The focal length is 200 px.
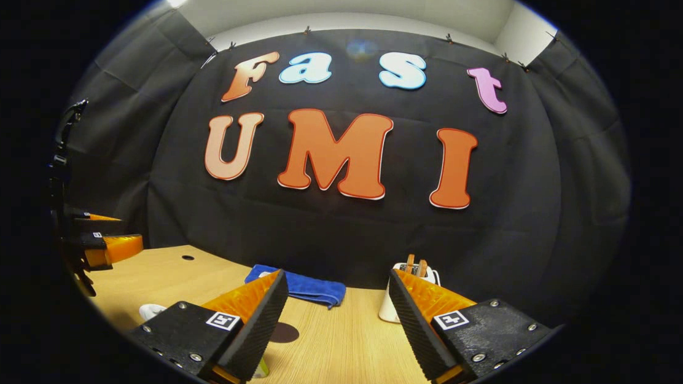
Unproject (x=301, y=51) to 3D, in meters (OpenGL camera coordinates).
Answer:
(-0.197, 0.806, -0.746)

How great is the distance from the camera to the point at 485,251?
1.752ft

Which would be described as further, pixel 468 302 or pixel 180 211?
pixel 180 211

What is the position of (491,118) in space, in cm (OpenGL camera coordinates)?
(59.3, 32.3, -55.7)

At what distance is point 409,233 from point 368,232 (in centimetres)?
13.2

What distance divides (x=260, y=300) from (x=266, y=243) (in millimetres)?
619

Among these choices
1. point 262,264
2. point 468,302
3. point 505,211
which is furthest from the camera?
point 262,264

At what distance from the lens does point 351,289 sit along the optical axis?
63.3 centimetres

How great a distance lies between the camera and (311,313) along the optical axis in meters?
0.451

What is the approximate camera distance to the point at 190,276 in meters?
0.449

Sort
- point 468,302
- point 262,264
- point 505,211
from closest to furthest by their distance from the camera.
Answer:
point 468,302 → point 505,211 → point 262,264

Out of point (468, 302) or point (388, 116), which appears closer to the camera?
point (468, 302)

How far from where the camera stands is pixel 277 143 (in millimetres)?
668

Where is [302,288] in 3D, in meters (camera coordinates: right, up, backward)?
(-0.124, -0.355, -0.559)

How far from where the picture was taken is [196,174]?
690 mm

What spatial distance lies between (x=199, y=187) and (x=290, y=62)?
789 mm

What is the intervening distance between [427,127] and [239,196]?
73.4cm

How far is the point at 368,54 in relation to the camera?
0.701m

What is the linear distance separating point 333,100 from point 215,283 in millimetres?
847

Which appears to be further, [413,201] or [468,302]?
[413,201]

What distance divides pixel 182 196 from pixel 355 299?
0.876 m

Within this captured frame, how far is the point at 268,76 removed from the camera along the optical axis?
2.386 ft

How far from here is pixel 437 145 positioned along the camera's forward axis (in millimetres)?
592
